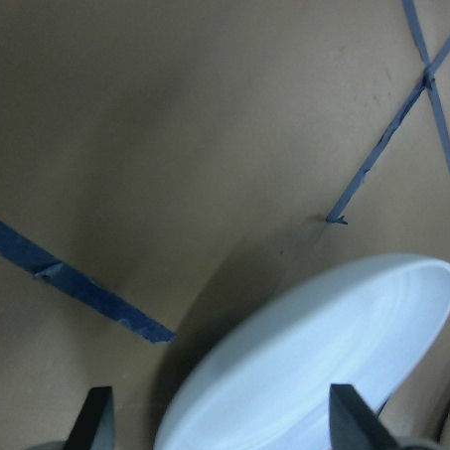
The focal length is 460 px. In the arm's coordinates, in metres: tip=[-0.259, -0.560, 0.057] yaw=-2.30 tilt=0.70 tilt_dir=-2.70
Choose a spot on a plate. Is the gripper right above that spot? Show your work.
Plate: pixel (309, 367)
Going straight down, the gripper lands at: (124, 329)
Offset right in the image ≈ 0.130 m
Offset up in the image ≈ -0.075 m
Image right, in the arm's axes = (cos(yaw), sin(yaw)) = (cos(-2.30), sin(-2.30)) = (-0.666, -0.746)
Image up, in the arm's axes = (-sin(yaw), cos(yaw)) = (0.746, -0.666)
Move = offset right * image right + offset up * image up = 0.130 * (-0.666, -0.746) + (-0.075) * (0.746, -0.666) = (-0.143, -0.047) m
Target = tip + move = (-0.259, -0.560) + (-0.143, -0.047) = (-0.402, -0.607) m
Length of the move = sqrt((-0.143)^2 + (-0.047)^2) = 0.151 m
Lined up (within 0.02 m)? 0.151 >= 0.02, so no
